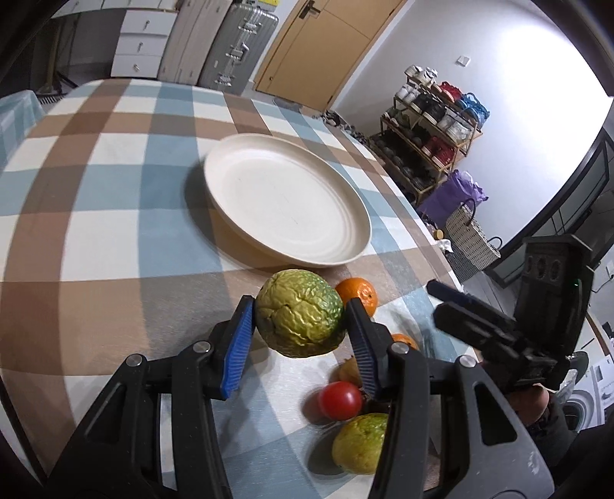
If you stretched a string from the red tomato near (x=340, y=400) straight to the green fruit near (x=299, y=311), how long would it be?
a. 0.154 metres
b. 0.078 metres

b

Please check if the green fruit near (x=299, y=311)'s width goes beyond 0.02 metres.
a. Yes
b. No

a

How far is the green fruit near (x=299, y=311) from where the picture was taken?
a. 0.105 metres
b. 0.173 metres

a

